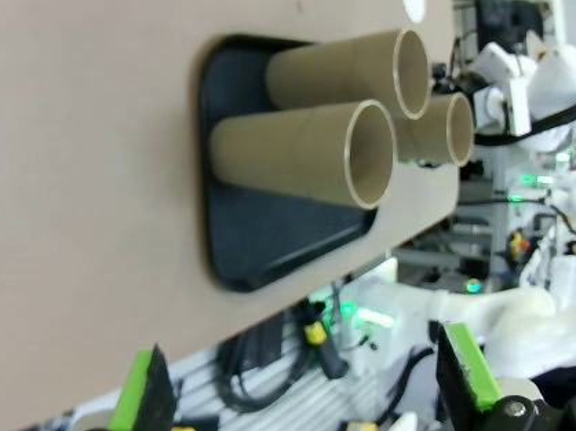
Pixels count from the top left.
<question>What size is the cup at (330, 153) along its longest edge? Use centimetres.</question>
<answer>Estimated 16.6 cm.</answer>
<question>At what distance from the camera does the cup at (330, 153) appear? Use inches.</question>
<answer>14.6 in or so.</answer>
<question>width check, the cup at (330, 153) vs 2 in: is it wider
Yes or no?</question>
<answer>Yes.</answer>
